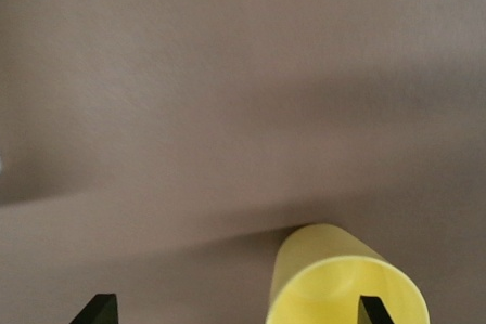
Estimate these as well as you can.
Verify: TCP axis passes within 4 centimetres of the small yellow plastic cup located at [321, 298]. No
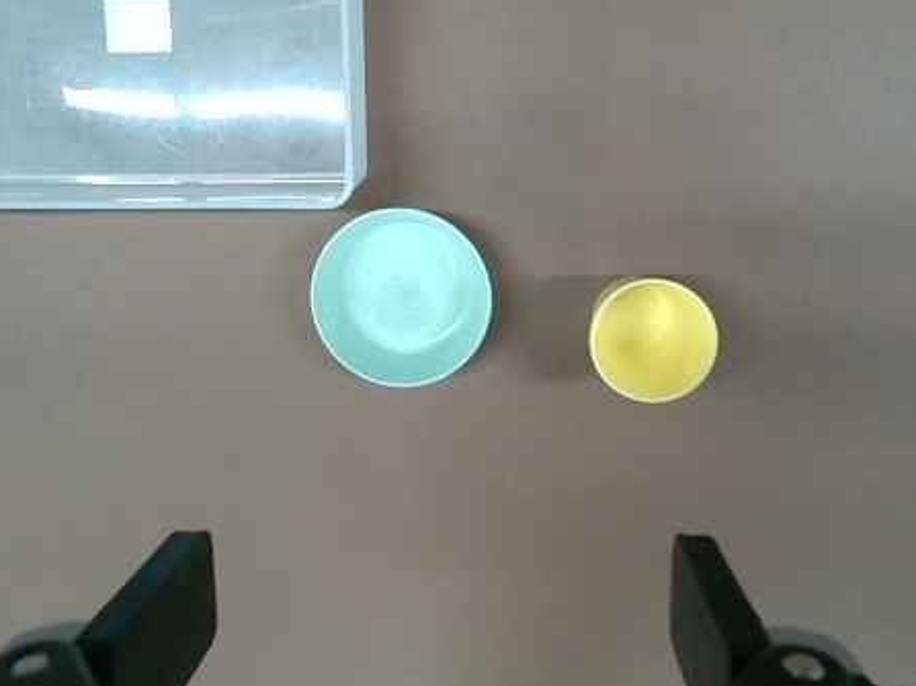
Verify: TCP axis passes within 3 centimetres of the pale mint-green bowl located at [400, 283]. No
